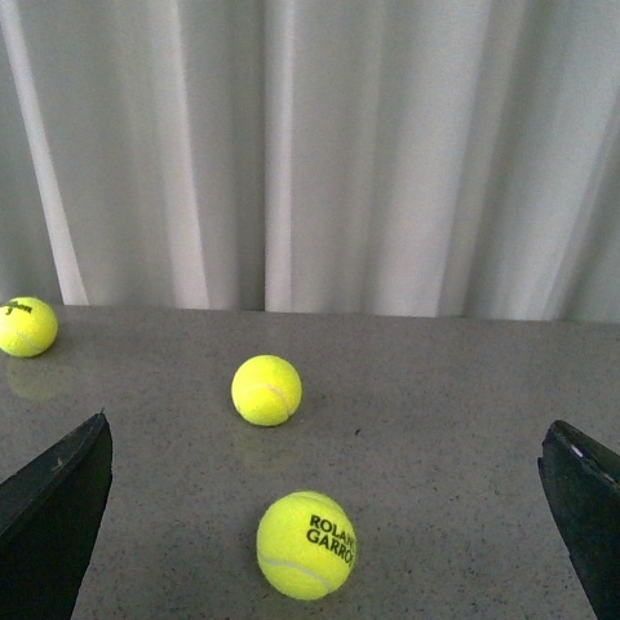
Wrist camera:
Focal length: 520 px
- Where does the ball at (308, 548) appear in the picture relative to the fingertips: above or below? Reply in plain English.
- In the picture, the ball at (308, 548) is below the fingertips.
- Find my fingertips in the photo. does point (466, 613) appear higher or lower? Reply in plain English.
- Point (466, 613) is lower in the photo.
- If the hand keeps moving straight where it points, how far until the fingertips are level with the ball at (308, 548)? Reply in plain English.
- To be level with the ball at (308, 548), the gripper must still advance 13.1 cm.
